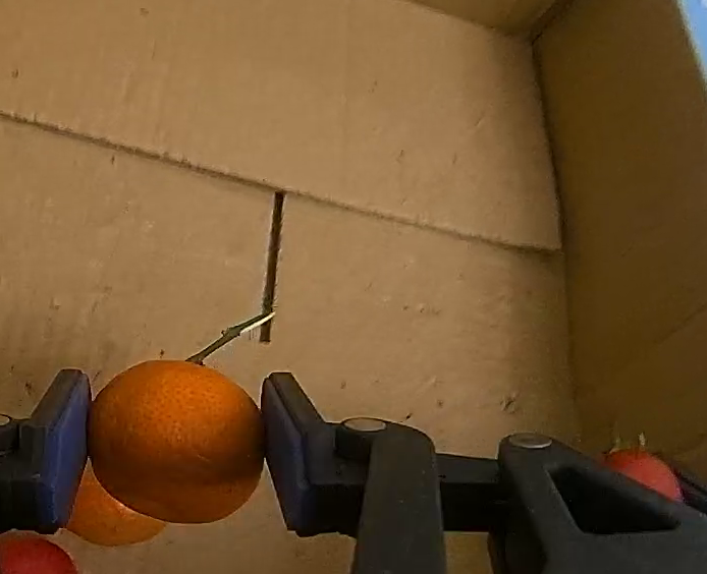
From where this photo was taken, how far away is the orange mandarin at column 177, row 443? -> 12.7 cm.
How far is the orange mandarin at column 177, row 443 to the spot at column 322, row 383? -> 14.1 cm.
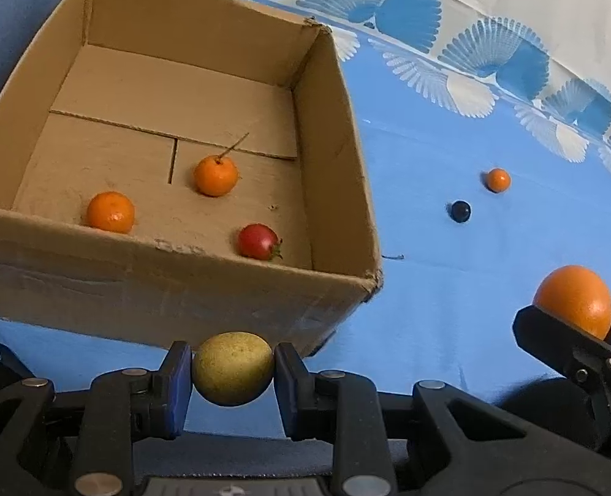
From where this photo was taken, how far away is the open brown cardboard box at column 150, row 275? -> 26.2 cm.
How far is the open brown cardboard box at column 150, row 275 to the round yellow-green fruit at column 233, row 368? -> 15.2 cm.
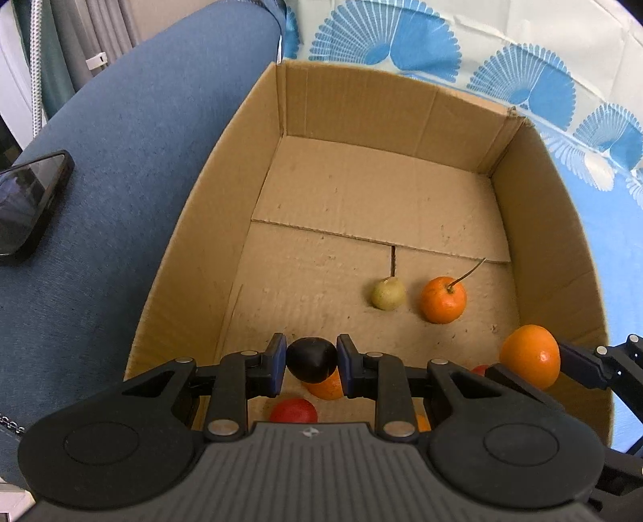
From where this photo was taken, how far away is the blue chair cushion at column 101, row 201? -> 14.8 cm.
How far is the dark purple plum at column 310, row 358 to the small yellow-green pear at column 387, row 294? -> 11.7 cm.
